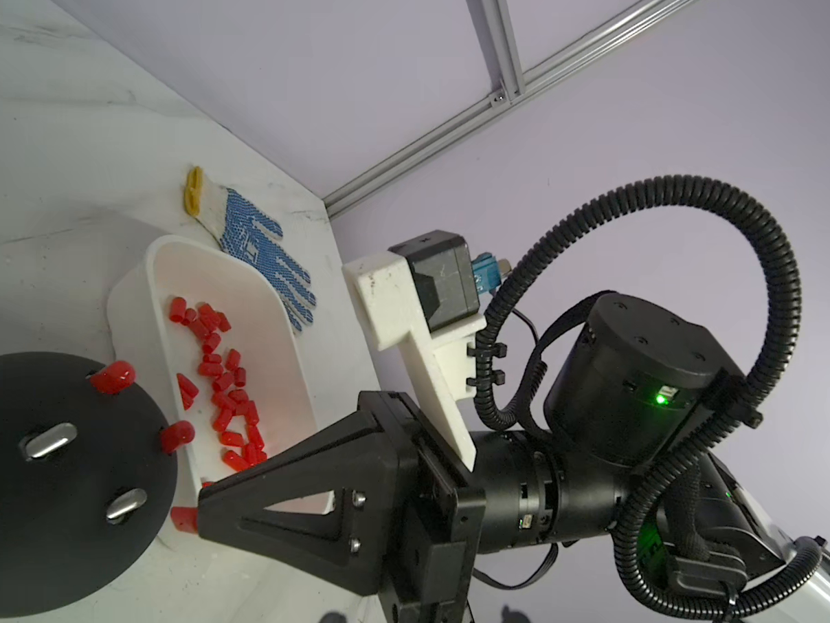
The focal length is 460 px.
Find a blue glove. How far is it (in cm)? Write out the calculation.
Pixel: (252, 234)
Edges: (226, 209), (313, 306)
Span in the image = √((313 − 226)² + (306 − 209)²) = 130 px
True span ≈ 16.6 cm
Distance from the camera = focal length × true span ÷ span in the image = 460 × 16.6 ÷ 130 = 58.7 cm
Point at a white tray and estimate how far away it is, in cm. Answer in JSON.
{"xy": [183, 268], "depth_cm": 41.8}
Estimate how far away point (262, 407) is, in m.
0.48
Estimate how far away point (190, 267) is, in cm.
42.0
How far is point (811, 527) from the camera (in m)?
0.65
